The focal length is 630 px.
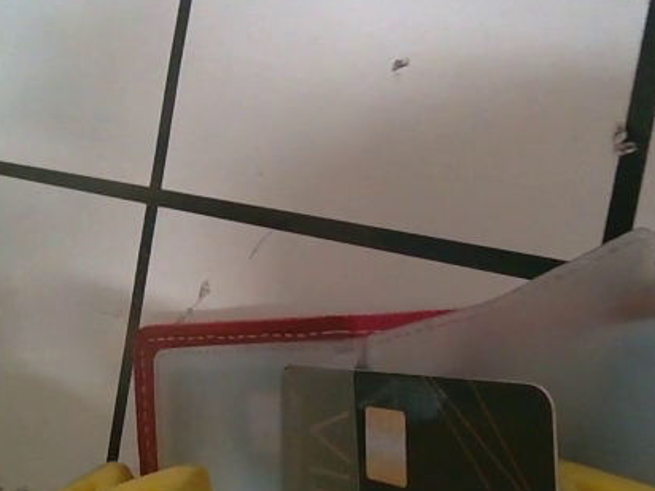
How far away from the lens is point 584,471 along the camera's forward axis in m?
0.081

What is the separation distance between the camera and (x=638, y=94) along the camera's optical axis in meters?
0.091

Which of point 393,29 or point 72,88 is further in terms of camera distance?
point 72,88

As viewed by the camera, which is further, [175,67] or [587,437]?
[175,67]

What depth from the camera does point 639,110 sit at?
9.1 centimetres

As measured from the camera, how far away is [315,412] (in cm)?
11.3

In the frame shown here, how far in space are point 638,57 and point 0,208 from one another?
0.544 feet

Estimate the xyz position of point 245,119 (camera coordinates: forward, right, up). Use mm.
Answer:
(133, -17, 26)

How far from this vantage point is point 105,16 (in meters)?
0.160

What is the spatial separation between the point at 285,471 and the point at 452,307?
0.146 feet

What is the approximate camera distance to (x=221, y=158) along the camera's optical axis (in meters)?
0.136

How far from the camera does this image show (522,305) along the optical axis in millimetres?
98

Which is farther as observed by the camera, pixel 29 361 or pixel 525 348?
pixel 29 361

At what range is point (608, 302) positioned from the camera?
91 millimetres

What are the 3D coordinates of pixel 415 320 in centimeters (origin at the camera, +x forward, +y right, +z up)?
(10.8, 1.5, -1.3)

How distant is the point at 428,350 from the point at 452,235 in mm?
20
